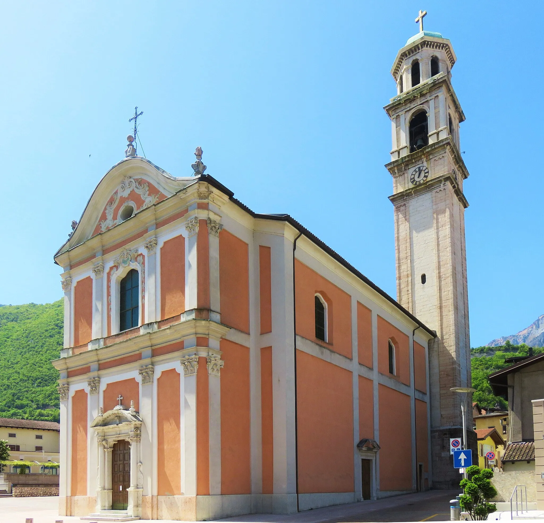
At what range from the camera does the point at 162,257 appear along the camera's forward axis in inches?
798

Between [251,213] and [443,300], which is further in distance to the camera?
[443,300]

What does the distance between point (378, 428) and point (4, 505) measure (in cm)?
1902

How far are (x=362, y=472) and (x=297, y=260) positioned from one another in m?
9.68

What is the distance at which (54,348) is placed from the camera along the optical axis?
70875mm

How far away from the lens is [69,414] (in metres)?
23.0

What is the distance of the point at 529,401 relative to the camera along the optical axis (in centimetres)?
2361

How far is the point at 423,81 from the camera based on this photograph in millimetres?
40219

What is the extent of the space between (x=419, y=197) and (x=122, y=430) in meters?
25.4

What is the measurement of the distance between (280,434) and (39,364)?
59248 millimetres

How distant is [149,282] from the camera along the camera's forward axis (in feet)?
66.8

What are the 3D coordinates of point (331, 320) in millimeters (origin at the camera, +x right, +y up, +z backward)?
(2392, -2408, -23891)

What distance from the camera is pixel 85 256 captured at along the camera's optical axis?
79.0ft

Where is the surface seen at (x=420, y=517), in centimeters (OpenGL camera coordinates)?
(418, -718, -1659)

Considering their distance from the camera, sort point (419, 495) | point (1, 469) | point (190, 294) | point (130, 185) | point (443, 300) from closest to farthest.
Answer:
point (190, 294)
point (130, 185)
point (419, 495)
point (443, 300)
point (1, 469)

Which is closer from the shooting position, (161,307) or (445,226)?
(161,307)

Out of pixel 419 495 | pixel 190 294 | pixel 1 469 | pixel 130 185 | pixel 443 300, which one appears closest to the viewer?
pixel 190 294

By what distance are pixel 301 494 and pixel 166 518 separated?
443cm

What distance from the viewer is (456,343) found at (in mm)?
35219

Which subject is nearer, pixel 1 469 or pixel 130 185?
pixel 130 185

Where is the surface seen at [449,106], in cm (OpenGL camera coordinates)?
(1192, 1044, -3975)

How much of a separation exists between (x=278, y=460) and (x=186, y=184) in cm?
951

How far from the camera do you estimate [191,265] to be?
18906 mm
